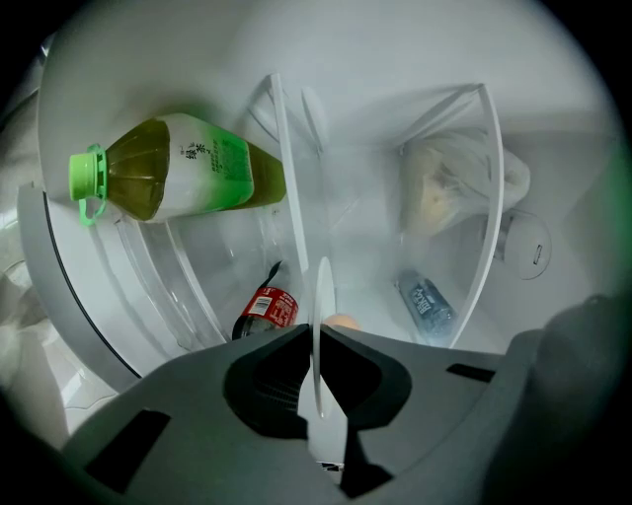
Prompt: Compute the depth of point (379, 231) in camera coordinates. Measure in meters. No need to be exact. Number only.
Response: 0.37

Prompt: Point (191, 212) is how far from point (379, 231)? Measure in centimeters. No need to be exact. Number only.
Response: 39

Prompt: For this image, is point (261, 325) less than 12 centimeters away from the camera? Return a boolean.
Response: false

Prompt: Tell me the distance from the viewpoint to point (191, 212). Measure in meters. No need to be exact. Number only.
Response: 0.11

